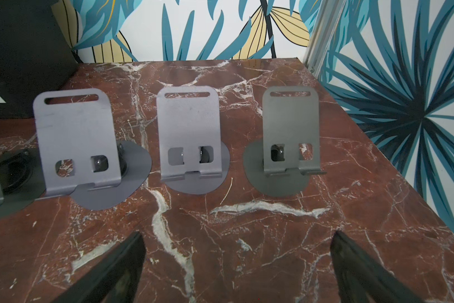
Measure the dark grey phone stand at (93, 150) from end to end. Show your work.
True size ≈ 11.3 cm
Edges: (86, 89), (101, 209)
Apparent size = sqrt((101 - 86)^2 + (209 - 89)^2) = 121 px
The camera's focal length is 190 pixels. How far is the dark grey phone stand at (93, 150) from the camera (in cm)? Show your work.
Distance from the camera = focal length * true size / apparent size = 190 * 11.3 / 121 = 17.7 cm
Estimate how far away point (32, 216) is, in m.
0.182
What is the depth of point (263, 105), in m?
0.186
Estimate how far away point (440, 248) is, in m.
0.190
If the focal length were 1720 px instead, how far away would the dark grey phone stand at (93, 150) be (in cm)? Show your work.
Distance from the camera = focal length * true size / apparent size = 1720 * 11.3 / 121 = 160.6 cm
